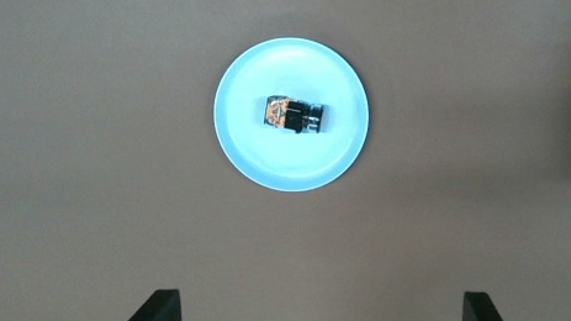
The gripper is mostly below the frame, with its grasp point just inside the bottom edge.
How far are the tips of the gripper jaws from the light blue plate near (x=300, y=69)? 17.3 in
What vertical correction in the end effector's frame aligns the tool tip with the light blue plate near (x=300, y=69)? 4.2 in up
